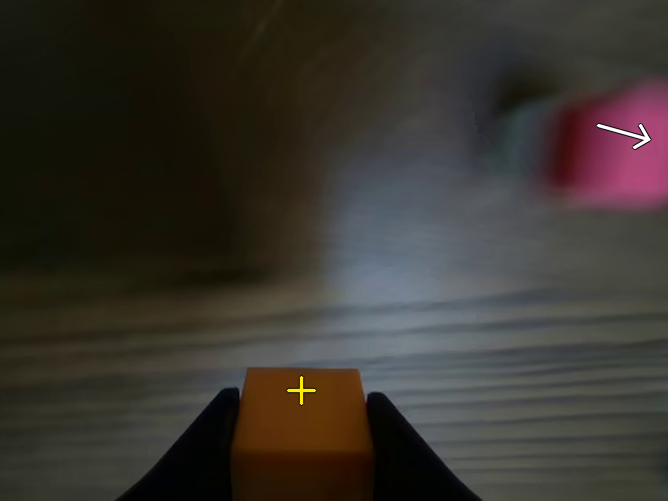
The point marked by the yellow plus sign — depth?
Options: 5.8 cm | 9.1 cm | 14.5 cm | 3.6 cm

9.1 cm

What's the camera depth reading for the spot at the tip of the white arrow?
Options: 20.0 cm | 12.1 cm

12.1 cm

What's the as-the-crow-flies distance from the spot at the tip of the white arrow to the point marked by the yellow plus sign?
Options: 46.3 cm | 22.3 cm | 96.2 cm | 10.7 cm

10.7 cm

